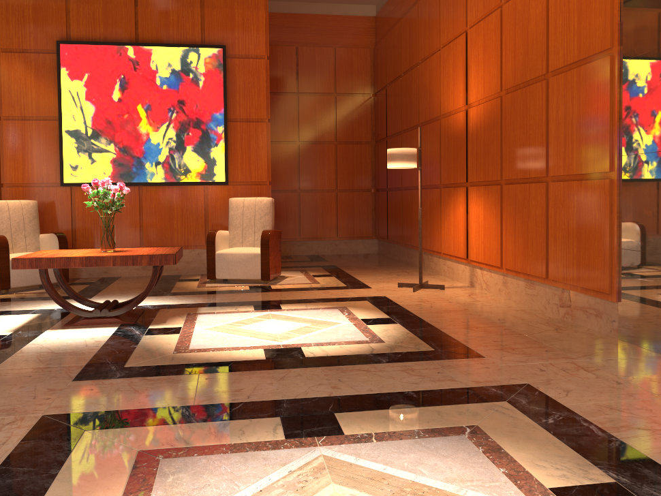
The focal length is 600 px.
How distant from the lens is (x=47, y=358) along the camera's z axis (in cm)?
366

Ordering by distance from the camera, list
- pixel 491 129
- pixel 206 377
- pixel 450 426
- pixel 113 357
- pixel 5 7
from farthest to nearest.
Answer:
pixel 5 7 > pixel 491 129 > pixel 113 357 > pixel 206 377 > pixel 450 426

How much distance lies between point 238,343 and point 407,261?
16.2 feet

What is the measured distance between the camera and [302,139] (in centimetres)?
991

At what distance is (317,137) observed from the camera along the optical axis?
9941mm

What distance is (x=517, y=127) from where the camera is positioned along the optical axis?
16.8 feet

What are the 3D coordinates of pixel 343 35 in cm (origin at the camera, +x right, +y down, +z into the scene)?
(22, -354, 992)

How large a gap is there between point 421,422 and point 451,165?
4.54 m

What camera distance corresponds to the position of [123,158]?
7.32 metres

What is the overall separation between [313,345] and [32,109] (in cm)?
529

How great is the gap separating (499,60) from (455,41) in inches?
45.2

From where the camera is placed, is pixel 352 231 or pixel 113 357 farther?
pixel 352 231

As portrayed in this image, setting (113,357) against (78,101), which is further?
(78,101)

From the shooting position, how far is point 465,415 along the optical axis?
8.66ft

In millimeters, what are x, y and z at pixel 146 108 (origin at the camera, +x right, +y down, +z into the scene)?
(-2258, -1707, 7315)

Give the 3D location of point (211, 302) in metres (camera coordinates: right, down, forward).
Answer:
(-1.10, 0.50, 5.58)

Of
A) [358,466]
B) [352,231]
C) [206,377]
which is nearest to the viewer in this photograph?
[358,466]

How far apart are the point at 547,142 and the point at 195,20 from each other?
4.76 metres

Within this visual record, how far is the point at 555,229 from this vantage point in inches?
181

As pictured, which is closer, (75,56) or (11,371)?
(11,371)

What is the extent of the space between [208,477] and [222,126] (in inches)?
234

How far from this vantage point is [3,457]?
2.25 metres

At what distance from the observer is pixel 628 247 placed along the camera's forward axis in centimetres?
383
